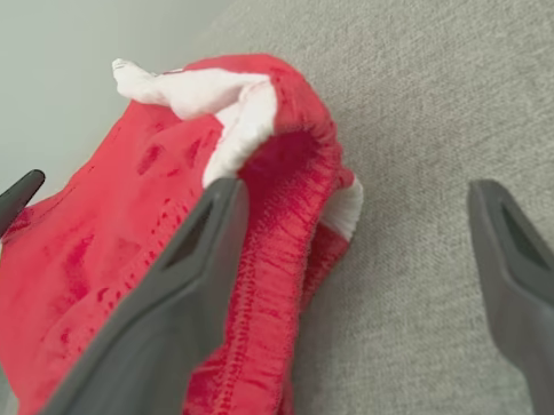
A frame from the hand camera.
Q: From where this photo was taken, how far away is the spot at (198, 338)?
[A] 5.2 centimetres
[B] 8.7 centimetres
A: [B]
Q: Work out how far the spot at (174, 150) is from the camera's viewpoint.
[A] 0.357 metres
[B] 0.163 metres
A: [B]
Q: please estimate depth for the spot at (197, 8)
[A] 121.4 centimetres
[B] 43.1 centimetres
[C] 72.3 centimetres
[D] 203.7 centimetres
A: [C]
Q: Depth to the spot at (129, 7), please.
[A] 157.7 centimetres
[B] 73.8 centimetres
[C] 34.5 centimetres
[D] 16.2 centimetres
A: [B]
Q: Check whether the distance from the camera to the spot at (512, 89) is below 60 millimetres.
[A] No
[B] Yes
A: [A]
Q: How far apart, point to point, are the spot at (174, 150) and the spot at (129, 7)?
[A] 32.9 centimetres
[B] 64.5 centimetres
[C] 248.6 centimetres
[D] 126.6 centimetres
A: [B]
